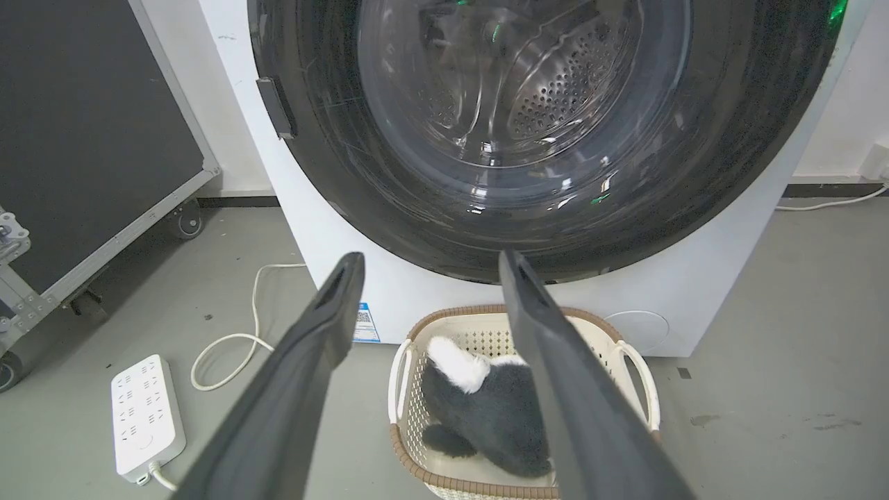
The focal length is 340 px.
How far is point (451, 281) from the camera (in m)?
0.500
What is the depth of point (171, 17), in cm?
82.8
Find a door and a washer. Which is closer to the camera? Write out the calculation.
Door: at (319, 138), depth ≈ 36.2 cm
Washer: at (680, 298), depth ≈ 46.2 cm
Compare the depths: 36.2 < 46.2
Closer: door
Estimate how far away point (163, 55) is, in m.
0.880
